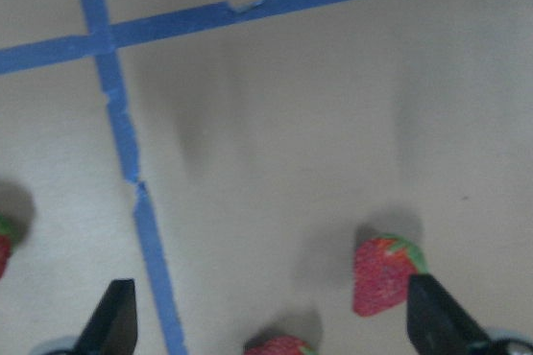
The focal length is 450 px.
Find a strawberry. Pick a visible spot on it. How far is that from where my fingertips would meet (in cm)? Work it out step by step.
Where the fingertips would meet: pixel (268, 286), depth ≈ 16.0 cm
Strawberry: pixel (388, 258), depth ≈ 19.4 cm
Forward = object depth − fingertip depth = 19.4 − 16.0 = 3.4 cm
Right of the fingertips ≈ 5.5 cm
Down from the fingertips ≈ 0.0 cm
Distance = √(forward² + right² + down²) = √(3.4² + 5.5² + 0.0²) = 6.5 cm
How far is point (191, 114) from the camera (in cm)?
19.3
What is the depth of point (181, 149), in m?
0.196
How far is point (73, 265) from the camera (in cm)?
20.1
